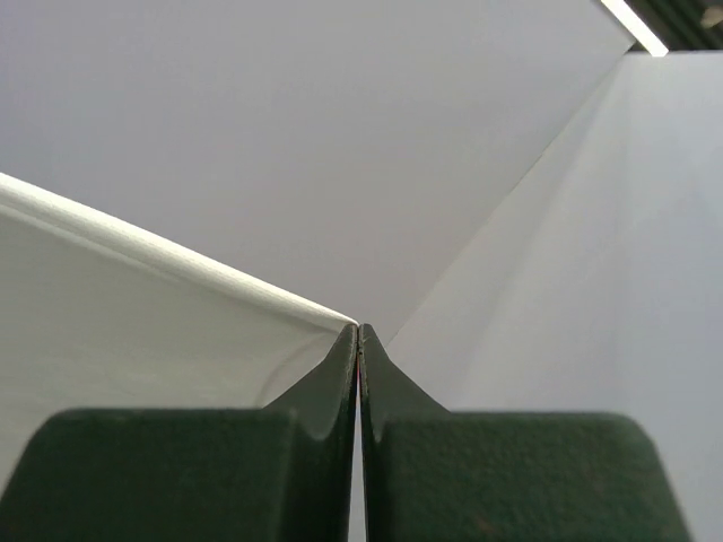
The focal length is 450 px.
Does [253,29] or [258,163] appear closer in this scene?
[253,29]

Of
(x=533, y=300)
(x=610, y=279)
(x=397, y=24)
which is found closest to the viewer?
(x=610, y=279)

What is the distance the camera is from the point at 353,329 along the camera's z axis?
0.456 ft

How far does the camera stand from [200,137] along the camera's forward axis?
1.962 ft

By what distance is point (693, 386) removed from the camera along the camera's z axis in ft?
1.066

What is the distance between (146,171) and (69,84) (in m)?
0.132

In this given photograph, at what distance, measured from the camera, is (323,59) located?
0.568 meters

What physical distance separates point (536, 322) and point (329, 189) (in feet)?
1.109

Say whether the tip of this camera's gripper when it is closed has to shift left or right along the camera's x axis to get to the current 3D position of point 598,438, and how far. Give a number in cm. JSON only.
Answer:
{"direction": "right", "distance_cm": 1.9}

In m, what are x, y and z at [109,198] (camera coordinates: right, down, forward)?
(-0.358, -0.110, 0.624)

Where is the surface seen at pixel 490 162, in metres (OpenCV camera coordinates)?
(0.190, -0.168, 0.654)

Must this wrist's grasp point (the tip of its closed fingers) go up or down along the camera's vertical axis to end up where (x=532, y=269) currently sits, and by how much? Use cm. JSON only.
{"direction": "up", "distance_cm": 2.7}

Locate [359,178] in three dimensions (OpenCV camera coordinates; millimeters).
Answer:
(-3, -141, 647)

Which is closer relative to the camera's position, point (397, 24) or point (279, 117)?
point (397, 24)

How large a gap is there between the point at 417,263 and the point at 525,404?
1.029ft

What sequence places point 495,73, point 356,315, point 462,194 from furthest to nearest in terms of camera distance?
point 356,315 → point 462,194 → point 495,73

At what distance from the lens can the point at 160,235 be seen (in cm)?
65.6

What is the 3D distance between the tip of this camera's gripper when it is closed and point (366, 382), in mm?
55

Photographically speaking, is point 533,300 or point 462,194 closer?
point 533,300

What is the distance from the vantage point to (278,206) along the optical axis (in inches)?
25.76

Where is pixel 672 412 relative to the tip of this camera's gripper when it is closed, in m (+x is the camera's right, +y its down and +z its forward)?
(0.235, 0.084, 0.180)

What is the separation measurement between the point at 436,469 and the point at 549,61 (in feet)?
2.255

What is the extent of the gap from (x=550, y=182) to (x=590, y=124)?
87 mm

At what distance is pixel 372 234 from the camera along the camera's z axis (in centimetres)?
69.1

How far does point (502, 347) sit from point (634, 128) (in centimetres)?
29.5

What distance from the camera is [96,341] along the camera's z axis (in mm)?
198

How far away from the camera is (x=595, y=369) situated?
1.328 ft
